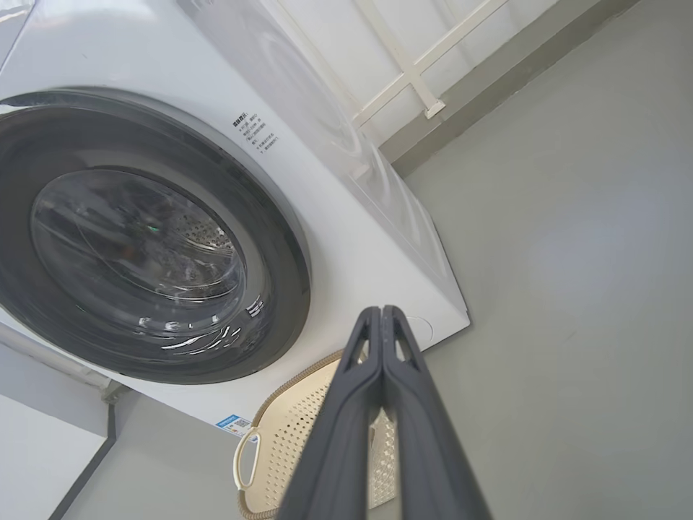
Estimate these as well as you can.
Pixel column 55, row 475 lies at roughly 1.45 meters from the camera.
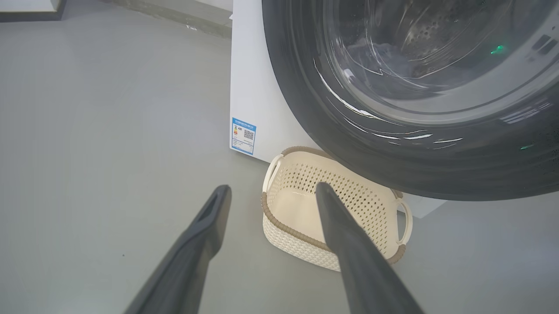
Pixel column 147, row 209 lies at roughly 0.44 meters from the camera.
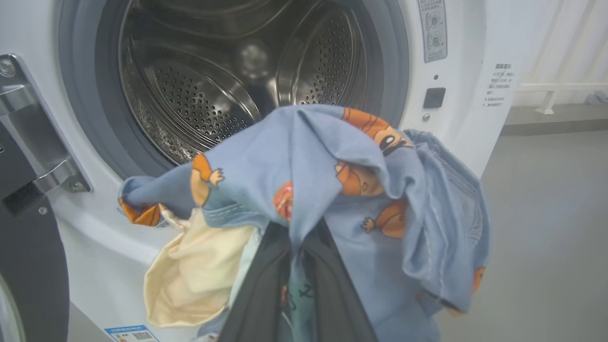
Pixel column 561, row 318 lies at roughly 0.45 meters from the camera.
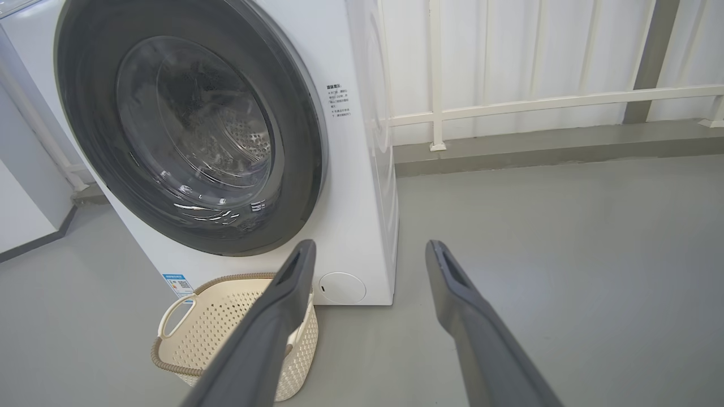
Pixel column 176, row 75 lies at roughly 0.42 meters from the camera.
